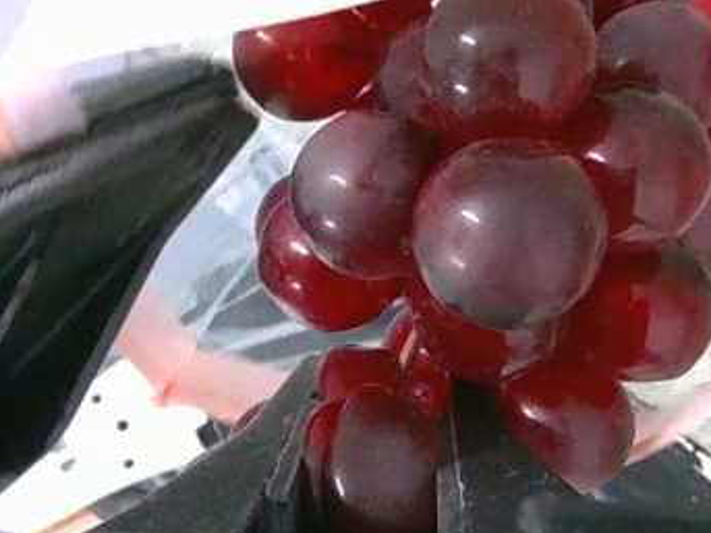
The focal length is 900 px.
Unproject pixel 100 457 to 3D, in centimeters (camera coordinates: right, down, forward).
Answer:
(-11.8, 8.9, 43.0)

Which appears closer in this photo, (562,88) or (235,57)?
(562,88)

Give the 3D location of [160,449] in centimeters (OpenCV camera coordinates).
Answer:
(-9.0, 8.5, 43.0)

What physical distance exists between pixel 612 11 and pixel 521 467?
64mm

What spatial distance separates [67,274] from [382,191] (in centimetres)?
6.7

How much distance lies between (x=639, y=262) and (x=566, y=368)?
16 mm

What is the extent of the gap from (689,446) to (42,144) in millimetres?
372

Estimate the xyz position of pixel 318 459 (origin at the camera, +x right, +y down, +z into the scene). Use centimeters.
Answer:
(-0.4, 2.2, 10.5)

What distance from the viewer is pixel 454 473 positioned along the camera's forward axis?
0.091m

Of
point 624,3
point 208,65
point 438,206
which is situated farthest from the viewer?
point 208,65

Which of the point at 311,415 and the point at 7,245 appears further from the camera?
the point at 7,245

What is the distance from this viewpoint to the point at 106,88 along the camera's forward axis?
0.142 metres

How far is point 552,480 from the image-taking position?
87 mm

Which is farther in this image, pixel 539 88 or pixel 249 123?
pixel 249 123

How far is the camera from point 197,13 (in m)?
0.112

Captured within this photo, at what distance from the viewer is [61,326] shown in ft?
0.530

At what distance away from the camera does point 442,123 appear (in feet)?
0.359

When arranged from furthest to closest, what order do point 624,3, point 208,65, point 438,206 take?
point 208,65
point 624,3
point 438,206

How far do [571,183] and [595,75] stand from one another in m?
0.019

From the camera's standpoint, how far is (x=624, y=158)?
104 millimetres

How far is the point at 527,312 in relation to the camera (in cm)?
10.0

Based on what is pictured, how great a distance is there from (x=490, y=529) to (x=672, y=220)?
50 millimetres

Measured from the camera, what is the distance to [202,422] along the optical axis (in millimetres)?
435
